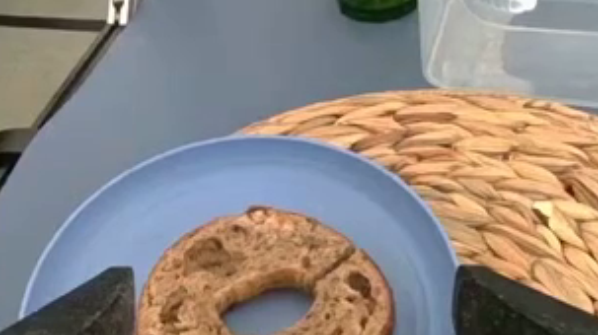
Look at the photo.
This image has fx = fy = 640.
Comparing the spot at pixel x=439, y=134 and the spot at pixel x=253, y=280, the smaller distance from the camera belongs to the spot at pixel x=253, y=280.
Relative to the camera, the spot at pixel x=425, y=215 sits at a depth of 11.9 inches.
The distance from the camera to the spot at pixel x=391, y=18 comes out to 19.2 inches.
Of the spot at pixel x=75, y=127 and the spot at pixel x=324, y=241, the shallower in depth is the spot at pixel x=324, y=241.
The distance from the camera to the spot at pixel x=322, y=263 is 11.5 inches.
